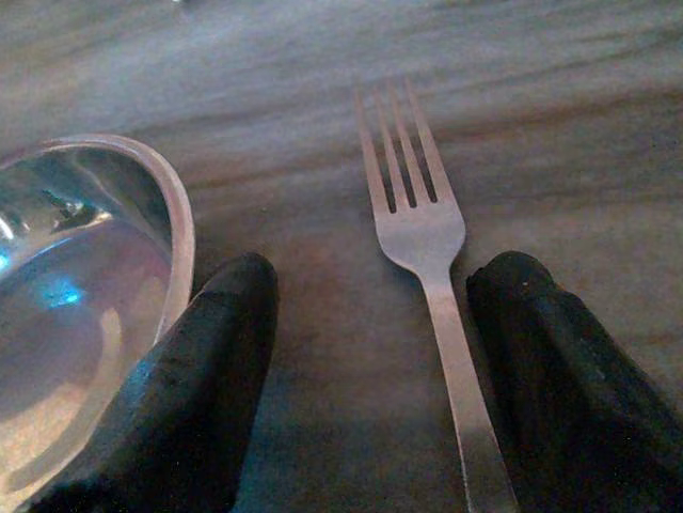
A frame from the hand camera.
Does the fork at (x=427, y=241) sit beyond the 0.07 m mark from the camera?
yes
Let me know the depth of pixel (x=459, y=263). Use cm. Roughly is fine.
about 11 cm
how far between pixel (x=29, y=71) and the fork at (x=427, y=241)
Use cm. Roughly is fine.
about 28 cm
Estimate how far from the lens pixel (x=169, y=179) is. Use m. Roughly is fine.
about 0.11 m
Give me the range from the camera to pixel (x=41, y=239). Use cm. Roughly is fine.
about 15 cm
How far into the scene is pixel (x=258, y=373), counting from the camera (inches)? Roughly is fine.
about 3 in
